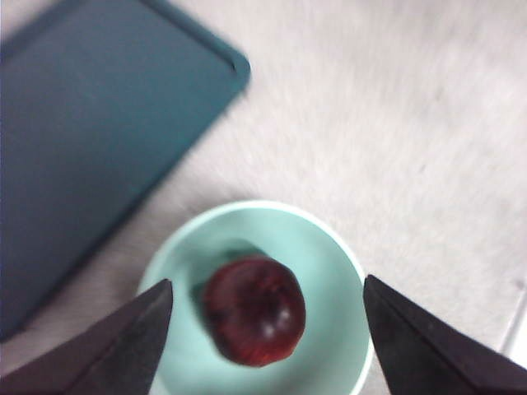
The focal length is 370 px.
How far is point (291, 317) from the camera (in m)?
0.192
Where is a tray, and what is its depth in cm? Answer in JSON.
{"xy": [90, 132], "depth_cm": 26.7}
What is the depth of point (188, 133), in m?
0.276
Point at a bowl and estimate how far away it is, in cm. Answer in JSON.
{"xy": [333, 272], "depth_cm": 22.4}
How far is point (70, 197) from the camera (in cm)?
25.0
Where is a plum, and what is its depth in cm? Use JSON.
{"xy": [254, 311], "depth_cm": 18.6}
